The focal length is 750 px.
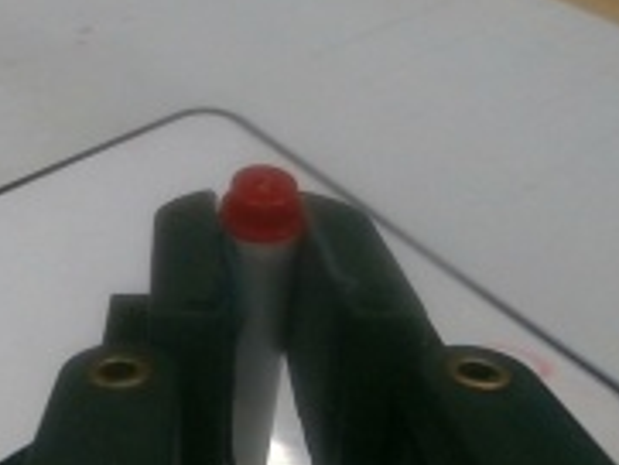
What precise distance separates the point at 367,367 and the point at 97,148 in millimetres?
234

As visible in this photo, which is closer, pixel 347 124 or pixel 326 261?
pixel 326 261

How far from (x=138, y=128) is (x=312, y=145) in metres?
0.072

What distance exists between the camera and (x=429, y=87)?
1.155ft

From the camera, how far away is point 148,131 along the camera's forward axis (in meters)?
0.297

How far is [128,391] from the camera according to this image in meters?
0.067

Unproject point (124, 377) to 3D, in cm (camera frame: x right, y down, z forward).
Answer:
(-1.8, 1.4, 7.1)

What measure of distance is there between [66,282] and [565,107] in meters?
0.236

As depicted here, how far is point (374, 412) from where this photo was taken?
0.079m

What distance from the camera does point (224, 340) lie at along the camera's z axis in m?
0.077

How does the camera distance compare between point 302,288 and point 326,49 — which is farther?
point 326,49

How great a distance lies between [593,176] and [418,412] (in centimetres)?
26.5

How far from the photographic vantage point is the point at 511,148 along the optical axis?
32.3cm

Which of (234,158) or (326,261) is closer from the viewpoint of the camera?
(326,261)

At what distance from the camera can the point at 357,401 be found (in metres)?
0.079

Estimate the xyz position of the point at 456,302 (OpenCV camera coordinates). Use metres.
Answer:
(0.046, 0.023, 0.251)

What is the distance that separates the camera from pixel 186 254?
8.7cm

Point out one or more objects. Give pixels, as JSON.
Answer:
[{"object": "red marker", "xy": [247, 340]}]
